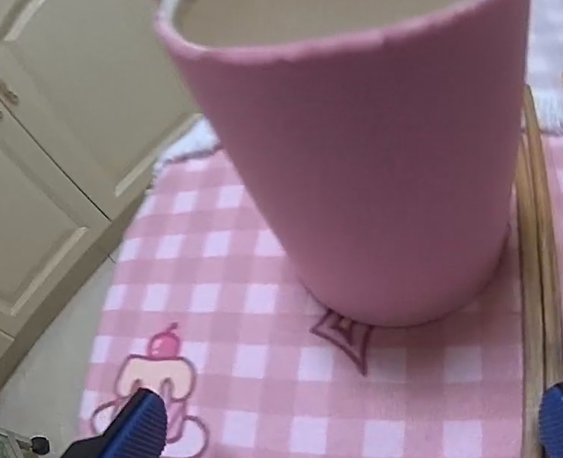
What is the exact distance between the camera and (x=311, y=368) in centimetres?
14.9

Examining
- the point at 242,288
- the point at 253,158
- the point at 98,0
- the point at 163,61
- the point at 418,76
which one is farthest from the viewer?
the point at 163,61

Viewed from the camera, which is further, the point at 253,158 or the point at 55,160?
the point at 55,160

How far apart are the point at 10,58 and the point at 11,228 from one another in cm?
39.5

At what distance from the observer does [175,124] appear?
3.886 feet

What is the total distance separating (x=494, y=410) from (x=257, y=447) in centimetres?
7.7

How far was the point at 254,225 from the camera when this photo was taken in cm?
19.1

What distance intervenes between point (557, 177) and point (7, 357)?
1344mm

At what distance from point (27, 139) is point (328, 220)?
101.0 centimetres

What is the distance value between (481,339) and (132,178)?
1.144 m

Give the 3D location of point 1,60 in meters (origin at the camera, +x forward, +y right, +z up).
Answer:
(0.774, -0.586, 0.348)

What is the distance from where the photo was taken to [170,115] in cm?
115.9

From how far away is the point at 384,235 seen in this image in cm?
10.4

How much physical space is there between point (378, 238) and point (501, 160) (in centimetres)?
3.5

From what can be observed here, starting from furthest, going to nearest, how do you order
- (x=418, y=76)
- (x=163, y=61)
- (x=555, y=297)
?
(x=163, y=61) → (x=555, y=297) → (x=418, y=76)

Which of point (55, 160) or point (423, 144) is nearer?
point (423, 144)

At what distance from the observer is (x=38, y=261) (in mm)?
1069

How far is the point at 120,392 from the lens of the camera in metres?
0.168

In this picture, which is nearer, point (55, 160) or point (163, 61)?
point (55, 160)

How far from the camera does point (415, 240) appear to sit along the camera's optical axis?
10.6 cm

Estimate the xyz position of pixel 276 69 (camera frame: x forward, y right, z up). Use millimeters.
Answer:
(69, -1, 25)

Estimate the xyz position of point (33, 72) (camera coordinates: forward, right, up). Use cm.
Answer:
(84.1, -53.7, 33.4)

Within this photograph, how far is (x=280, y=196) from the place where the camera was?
0.339ft
